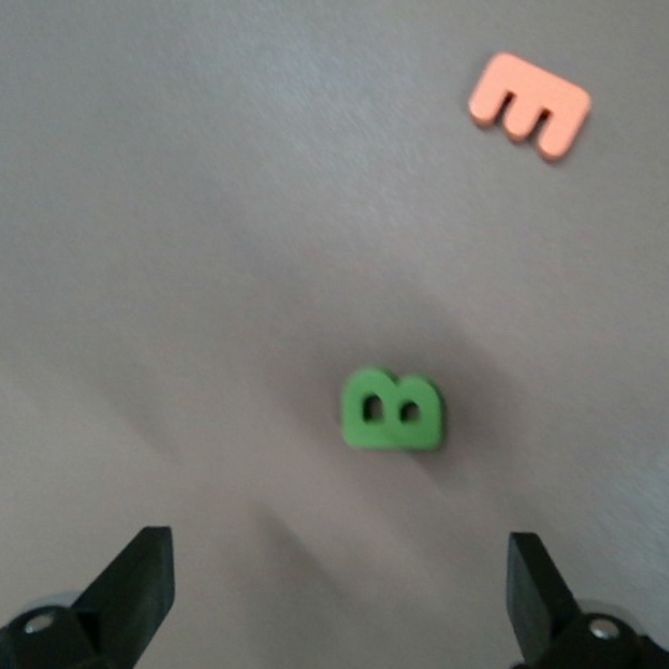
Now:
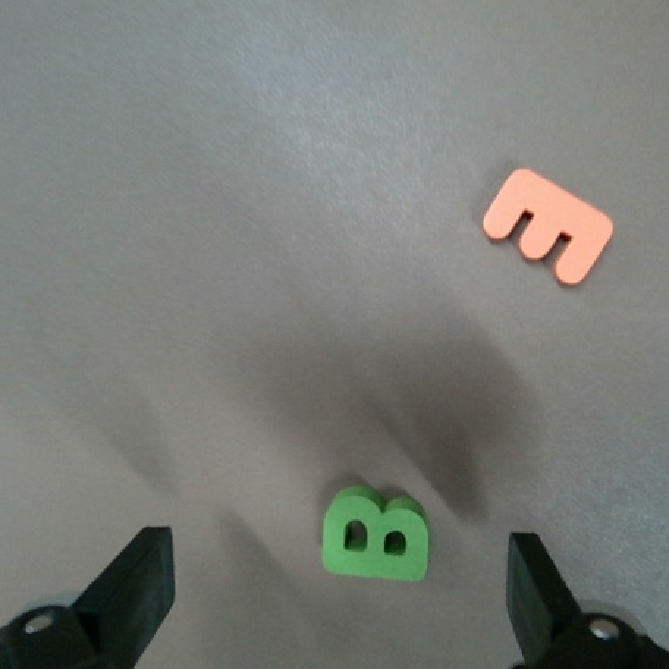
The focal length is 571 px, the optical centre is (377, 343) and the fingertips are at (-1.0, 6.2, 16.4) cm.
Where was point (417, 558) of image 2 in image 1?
[431, 426]
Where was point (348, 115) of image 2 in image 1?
[342, 26]
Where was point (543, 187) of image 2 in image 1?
[522, 68]
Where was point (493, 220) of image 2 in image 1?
[479, 105]
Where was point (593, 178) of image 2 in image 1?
[569, 59]
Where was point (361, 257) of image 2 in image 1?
[361, 152]
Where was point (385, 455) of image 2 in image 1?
[395, 336]
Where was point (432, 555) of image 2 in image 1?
[447, 424]
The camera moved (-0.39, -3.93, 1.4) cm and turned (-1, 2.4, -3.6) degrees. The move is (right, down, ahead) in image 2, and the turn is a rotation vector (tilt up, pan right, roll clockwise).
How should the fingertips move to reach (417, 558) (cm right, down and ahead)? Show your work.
Same point in image 1: (431, 426)
Lens distortion: small
Without the rotation = (431, 426) rotated by (1, -2.4, 3.6) degrees = (402, 418)
Shift in y = 418 - 558 = -140 px
Pixels from centre = 418 - 343 = 75 px
Depth = (focal length × move down - pixels from centre × move ahead) / shift = (571 × (-3.93) - 75 × 1.4) / (-140) = (-2244.03 - 105) / (-140) = -2349.03 / (-140) = 16.8 cm
Right of the camera = (x - centre x) × depth / focal length = (417 - 377) × 16.8 / 571 = 1.2 cm
Down from the camera = (y - centre y) × depth / focal length = (558 - 343) × 16.8 / 571 = 6.3 cm
Offset = (right, down, depth) - fingertips = (1.2, 6.3, 16.8) - (-1.0, 6.2, 16.4) = (2.2, 0.1, 0.4) cm
Is that point where the fingertips would close? maybe
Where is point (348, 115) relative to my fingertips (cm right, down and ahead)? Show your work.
Same point in image 1: (342, 26)
Lens distortion: small
Without the rotation = (342, 26) rotated by (1, -2.4, 3.6) degrees = (338, 10)
Shift in y = 10 - 115 = -105 px
Pixels from centre = 10 - 343 = -333 px
Depth = (focal length × move down - pixels from centre × move ahead) / shift = (571 × (-3.93) - (-333) × 1.4) / (-105) = (-2244.03 - (-466.2)) / (-105) = -1777.83 / (-105) = 16.9 cm
Right of the camera = (x - centre x) × depth / focal length = (348 - 377) × 16.9 / 571 = -0.9 cm
Down from the camera = (y - centre y) × depth / focal length = (115 - 343) × 16.9 / 571 = -6.7 cm
Offset = (right, down, depth) - fingertips = (-0.9, -6.7, 16.9) - (-1.0, 6.2, 16.4) = (0.1, -12.9, 0.5) cm
Is that point where the fingertips would close? no
